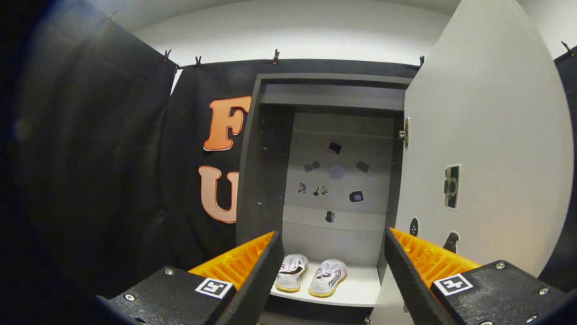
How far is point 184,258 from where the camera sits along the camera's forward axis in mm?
1014

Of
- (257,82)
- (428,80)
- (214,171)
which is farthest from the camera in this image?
(214,171)

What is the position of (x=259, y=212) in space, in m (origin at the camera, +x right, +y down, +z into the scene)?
(-0.081, 0.150, 0.567)

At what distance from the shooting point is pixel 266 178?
59.6 centimetres

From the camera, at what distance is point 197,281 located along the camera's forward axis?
0.081 m

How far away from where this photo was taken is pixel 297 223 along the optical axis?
71.2cm

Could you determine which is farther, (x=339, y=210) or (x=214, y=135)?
(x=214, y=135)

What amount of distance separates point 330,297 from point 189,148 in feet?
3.331

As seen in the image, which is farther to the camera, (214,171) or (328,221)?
(214,171)

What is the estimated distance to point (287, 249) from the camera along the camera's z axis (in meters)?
0.719

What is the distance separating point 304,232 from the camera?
0.702m

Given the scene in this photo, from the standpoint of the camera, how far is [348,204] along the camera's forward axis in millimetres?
668

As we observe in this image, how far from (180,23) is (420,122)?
107.13 inches

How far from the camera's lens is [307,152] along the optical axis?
28.76 inches

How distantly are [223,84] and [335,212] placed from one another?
0.948m

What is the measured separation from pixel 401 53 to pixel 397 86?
3.755ft

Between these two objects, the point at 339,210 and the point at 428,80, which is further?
the point at 339,210

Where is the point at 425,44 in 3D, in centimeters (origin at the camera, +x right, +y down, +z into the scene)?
(93.1, -96.0, 111.3)

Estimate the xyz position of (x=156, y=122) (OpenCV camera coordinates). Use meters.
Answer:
(-0.802, -0.240, 1.116)

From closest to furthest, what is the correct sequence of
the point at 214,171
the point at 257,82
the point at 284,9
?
the point at 257,82 → the point at 214,171 → the point at 284,9

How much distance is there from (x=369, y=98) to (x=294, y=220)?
0.509 meters

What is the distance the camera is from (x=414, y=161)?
315mm

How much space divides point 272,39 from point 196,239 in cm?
155.2
